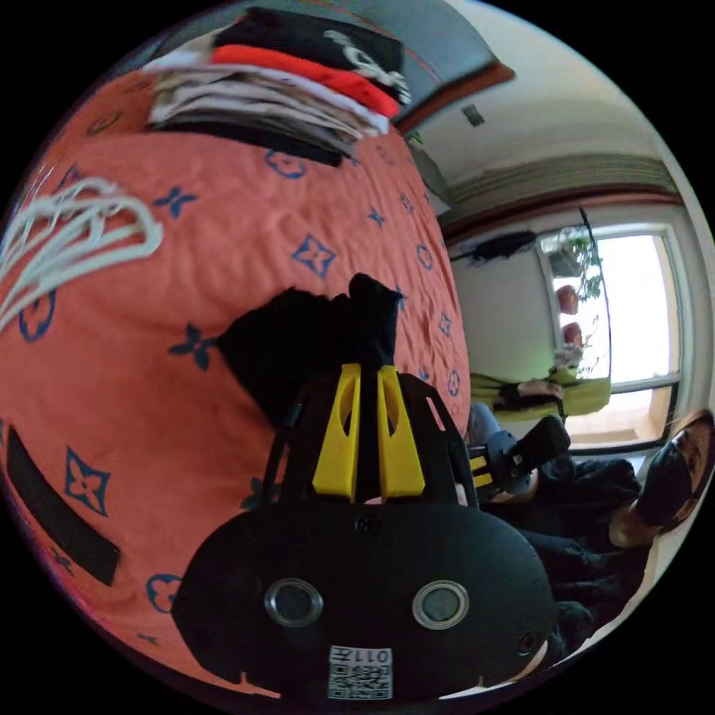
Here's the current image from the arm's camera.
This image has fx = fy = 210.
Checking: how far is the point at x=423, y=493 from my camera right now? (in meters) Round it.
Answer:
Roughly 0.06 meters.
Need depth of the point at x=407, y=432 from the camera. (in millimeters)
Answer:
Roughly 80 millimeters.
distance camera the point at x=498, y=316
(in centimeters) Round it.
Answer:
Roughly 144 centimeters.
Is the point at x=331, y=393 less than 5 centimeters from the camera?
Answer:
No.
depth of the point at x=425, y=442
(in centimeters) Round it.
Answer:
Roughly 8 centimeters.
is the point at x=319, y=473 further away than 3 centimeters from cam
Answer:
Yes.
